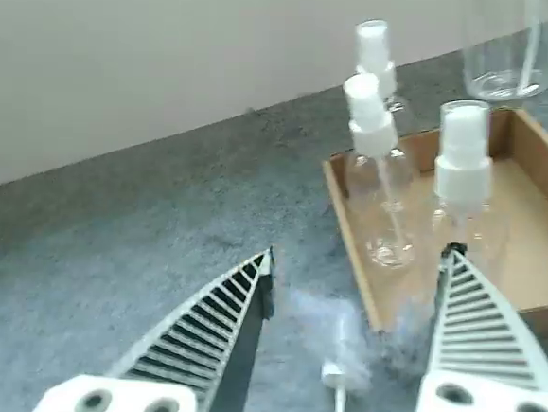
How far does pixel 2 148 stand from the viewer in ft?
1.62

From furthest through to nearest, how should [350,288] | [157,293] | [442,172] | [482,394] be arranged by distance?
[157,293] > [350,288] > [442,172] > [482,394]

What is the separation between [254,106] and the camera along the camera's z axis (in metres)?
0.48

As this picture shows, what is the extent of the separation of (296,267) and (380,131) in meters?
0.14

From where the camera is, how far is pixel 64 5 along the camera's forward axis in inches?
15.54

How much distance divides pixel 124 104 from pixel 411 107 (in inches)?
11.91

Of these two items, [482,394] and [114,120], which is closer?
[482,394]

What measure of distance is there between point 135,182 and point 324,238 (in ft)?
0.74

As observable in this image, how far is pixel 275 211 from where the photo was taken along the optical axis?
0.37 meters

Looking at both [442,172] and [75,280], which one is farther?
[75,280]

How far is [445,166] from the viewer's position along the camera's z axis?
18.5 cm

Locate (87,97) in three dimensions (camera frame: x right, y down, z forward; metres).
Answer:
(-0.198, -0.116, 0.460)

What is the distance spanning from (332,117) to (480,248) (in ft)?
0.87

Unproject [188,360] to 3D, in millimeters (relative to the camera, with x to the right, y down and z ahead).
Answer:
(-18, 33, 92)

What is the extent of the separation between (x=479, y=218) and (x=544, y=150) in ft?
0.46

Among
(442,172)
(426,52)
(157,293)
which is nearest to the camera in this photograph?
(442,172)

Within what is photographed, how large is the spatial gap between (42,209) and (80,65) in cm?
15.8

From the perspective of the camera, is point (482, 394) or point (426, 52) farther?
point (426, 52)

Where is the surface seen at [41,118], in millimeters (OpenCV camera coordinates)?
(-253, -95, 473)

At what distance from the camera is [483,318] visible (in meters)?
0.09

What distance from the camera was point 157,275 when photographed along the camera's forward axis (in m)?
0.36

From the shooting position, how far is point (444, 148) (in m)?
0.18

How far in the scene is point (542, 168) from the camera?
0.30 meters
